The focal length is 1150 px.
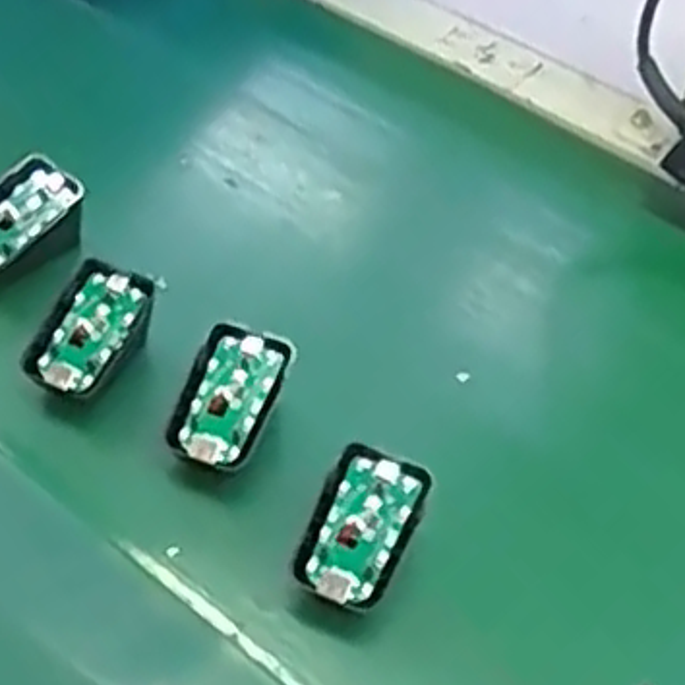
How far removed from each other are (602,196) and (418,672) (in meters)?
0.321

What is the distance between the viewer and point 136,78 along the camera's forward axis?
900 millimetres

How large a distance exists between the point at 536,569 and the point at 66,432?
32.8cm

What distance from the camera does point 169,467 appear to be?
1.792ft

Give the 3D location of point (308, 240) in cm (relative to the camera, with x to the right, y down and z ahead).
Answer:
(-2.0, -5.8, 66.4)

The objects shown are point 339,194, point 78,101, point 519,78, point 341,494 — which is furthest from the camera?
point 78,101

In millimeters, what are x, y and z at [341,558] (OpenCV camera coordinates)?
(0, 91, 487)

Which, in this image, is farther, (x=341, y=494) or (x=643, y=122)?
(x=643, y=122)

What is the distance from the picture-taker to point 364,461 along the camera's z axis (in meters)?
0.504

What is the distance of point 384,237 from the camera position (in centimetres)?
67.4

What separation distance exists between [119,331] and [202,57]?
0.406 metres

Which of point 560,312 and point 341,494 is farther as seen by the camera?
point 560,312

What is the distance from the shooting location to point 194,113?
91.0 cm

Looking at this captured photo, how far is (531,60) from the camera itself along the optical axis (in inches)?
31.02

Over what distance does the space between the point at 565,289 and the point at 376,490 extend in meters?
0.253

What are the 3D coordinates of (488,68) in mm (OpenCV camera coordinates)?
(95, -180, 774)

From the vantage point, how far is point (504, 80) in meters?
0.771

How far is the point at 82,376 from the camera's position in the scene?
54.3 centimetres

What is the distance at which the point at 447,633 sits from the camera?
0.720 metres

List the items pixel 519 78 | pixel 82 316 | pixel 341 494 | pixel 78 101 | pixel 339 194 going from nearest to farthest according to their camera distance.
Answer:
pixel 341 494 < pixel 82 316 < pixel 339 194 < pixel 519 78 < pixel 78 101

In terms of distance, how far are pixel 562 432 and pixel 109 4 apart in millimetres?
465

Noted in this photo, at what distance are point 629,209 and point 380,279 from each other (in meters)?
0.179

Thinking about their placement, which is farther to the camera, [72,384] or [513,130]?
[513,130]
